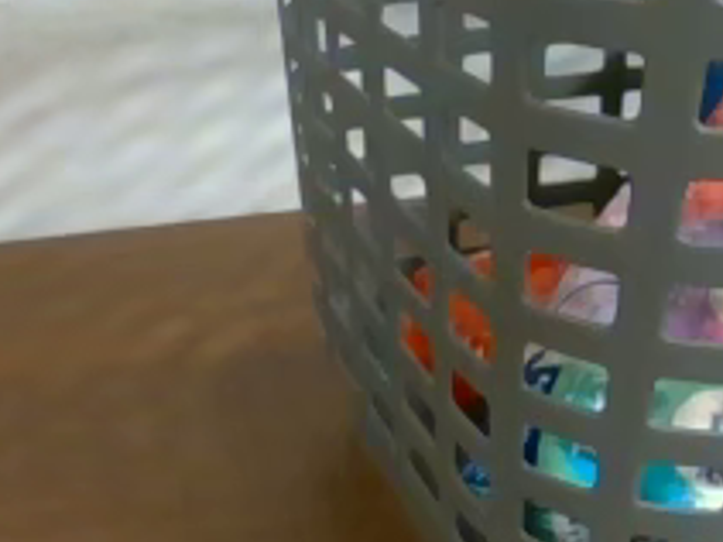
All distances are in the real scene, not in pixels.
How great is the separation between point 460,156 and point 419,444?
9.9cm

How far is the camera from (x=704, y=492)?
0.267m

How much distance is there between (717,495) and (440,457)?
0.082m

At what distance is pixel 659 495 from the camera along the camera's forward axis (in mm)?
268

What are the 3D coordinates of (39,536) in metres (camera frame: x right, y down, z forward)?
(-0.114, 0.094, 0.379)

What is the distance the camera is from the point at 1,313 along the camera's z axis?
527 mm

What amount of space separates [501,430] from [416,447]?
74mm

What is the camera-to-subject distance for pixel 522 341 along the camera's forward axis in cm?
25.7

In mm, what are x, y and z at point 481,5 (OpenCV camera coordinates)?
(22, -52, 229)

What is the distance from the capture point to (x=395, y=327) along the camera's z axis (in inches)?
13.22

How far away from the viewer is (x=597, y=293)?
24.5 cm

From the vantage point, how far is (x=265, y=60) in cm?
60.5

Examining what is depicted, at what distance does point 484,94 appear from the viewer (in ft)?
0.784

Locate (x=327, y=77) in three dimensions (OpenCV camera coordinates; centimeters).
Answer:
(-1.2, -5.8, 34.2)

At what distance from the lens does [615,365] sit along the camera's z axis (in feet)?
0.795

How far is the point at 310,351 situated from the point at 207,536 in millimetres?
136
